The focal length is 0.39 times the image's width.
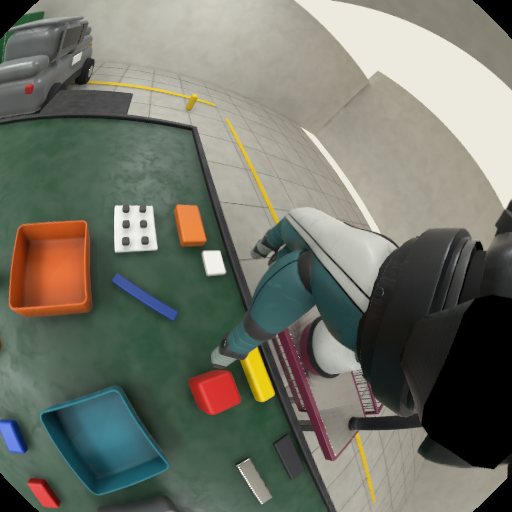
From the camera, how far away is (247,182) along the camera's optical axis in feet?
7.271

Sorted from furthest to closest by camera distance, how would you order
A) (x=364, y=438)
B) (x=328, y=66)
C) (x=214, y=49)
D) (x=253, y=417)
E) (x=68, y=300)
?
1. (x=328, y=66)
2. (x=214, y=49)
3. (x=364, y=438)
4. (x=253, y=417)
5. (x=68, y=300)

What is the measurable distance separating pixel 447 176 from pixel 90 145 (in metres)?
6.238

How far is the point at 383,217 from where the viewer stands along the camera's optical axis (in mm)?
4814

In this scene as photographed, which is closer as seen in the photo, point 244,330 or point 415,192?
point 244,330

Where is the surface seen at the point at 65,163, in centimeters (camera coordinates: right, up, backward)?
(-41.8, 20.3, -26.8)

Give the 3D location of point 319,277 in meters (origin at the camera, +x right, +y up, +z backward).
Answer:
(0.024, -0.008, -0.073)

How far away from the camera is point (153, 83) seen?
228.1 centimetres

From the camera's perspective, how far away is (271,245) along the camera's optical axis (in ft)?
0.570

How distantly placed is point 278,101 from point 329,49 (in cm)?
225.0

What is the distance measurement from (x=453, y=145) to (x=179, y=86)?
21.487 ft

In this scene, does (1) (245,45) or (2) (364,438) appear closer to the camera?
(2) (364,438)

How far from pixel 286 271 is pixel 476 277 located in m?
0.074

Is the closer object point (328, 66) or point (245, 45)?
point (245, 45)

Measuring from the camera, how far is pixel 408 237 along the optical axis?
429.2 centimetres

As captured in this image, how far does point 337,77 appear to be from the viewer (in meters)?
3.984

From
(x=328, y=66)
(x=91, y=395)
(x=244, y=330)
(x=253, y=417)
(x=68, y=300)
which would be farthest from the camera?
(x=328, y=66)

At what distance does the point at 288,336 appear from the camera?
461mm

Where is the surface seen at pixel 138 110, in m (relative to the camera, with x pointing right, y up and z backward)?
(-1.473, 1.824, -1.766)

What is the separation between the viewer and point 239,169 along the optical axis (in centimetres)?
226.0

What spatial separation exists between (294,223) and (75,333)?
31.8 centimetres

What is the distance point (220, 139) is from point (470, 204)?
5.740 meters

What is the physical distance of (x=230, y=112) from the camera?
310.5 centimetres
